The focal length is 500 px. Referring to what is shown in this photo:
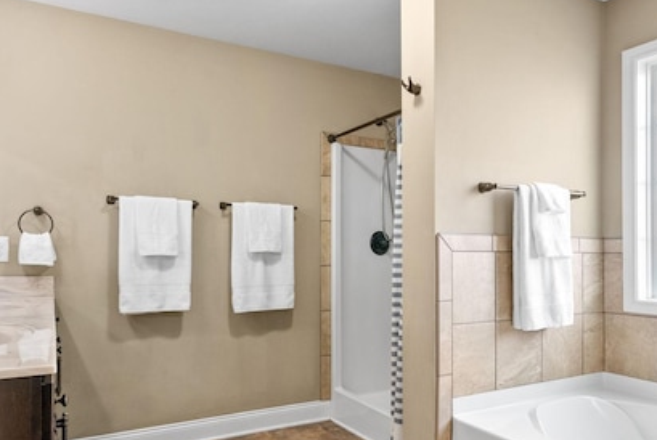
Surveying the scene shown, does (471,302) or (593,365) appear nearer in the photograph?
(471,302)

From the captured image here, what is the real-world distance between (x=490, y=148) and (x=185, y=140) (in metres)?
1.66

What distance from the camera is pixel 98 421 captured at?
254 cm

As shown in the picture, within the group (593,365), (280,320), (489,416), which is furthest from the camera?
(280,320)

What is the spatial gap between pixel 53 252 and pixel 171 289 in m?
0.59

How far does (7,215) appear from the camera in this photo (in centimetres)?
239

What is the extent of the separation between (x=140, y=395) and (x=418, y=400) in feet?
5.00

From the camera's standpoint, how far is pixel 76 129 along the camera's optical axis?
8.49ft

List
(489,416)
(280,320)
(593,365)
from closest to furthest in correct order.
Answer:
(489,416) → (593,365) → (280,320)

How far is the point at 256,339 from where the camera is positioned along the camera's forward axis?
3.01 m

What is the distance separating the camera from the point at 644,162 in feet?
8.08

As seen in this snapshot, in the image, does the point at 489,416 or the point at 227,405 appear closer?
the point at 489,416

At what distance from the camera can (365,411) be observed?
290cm

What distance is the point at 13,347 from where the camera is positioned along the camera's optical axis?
1174mm

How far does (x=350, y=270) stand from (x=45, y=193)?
185 centimetres

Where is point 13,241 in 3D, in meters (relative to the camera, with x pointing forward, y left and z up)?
(2.38, 1.51, -0.11)

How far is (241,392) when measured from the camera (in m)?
2.94

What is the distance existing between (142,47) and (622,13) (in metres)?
2.46

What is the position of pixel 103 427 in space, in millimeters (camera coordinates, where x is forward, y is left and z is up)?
(2551, 1178, -1091)

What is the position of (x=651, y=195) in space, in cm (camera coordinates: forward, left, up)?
(245, -155, 11)

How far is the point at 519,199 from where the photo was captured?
2110mm

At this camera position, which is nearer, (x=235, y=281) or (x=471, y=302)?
(x=471, y=302)

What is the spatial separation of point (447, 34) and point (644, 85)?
113 centimetres
